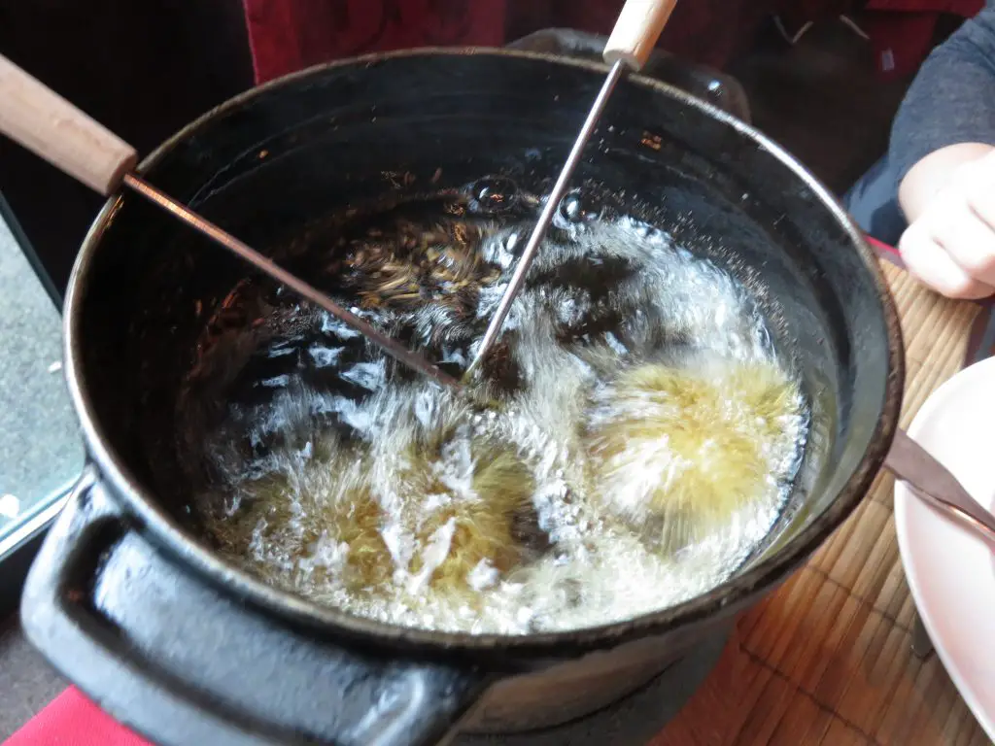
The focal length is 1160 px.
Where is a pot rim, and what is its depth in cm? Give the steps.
Location: (428, 637)
Edges: (82, 423), (887, 447)
Size in the image = sqrt((887 - 82)^2 + (447 - 423)^2) = 805 px
Physical size ≈ 16.2 cm
Depth = focal length * physical size / size in the image = 1160 * 16.2 / 805 = 23.3 cm
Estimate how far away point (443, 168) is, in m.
0.37
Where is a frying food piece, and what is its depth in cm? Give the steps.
Location: (691, 446)
Edges: (595, 484), (800, 400)
Size in the image = sqrt((800 - 595)^2 + (484 - 400)^2) = 222 px
Physical size ≈ 6.2 cm
Depth = focal length * physical size / size in the image = 1160 * 6.2 / 222 = 32.4 cm
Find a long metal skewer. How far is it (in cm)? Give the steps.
Location: (288, 281)
Edges: (126, 176), (461, 385)
Size in the image = sqrt((461 - 126)^2 + (385 - 176)^2) = 395 px
Physical size ≈ 10.0 cm
Depth = focal length * physical size / size in the image = 1160 * 10.0 / 395 = 29.4 cm
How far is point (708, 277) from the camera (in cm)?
36.1
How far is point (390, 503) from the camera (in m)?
0.31
